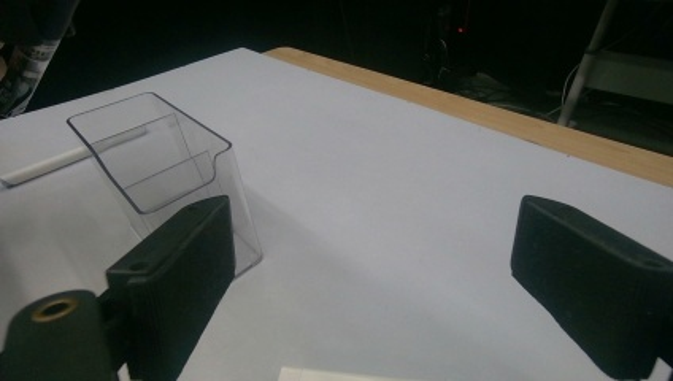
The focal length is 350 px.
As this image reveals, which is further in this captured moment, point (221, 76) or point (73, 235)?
point (221, 76)

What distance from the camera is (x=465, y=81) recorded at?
2.184 m

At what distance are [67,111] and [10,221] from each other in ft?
0.781

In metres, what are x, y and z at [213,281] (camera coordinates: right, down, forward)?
(-0.028, 0.021, 0.079)

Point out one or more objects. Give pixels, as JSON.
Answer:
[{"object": "clear plastic holder", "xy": [162, 162]}]

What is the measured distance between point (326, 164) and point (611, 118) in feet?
6.656

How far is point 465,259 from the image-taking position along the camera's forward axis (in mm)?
256

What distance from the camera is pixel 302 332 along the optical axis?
21.8cm

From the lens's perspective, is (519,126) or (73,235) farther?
(519,126)

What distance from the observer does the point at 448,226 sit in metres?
0.284

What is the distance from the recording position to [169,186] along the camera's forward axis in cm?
22.5

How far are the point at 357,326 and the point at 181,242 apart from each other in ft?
0.575

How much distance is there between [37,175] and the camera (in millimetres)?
366

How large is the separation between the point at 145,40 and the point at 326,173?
0.832 metres

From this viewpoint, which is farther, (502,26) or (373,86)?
(502,26)

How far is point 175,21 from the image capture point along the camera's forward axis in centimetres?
95.0

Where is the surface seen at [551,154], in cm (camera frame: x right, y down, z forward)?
(22.3, -3.7, 35.5)

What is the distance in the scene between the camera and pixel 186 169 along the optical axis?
0.231 m
